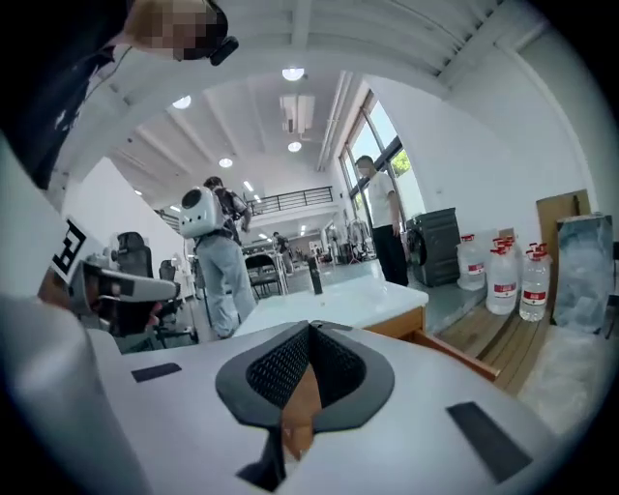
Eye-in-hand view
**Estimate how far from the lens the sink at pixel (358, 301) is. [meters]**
~0.5 m.

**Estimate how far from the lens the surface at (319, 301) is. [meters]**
~0.6 m.

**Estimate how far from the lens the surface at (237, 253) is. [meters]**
~1.1 m.

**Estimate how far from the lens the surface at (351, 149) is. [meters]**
~4.6 m.

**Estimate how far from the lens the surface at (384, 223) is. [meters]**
~1.7 m.

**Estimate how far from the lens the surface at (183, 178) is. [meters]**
~5.0 m.

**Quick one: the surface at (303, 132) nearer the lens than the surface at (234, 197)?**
No.

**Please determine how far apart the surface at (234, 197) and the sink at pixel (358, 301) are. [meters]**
~1.3 m.

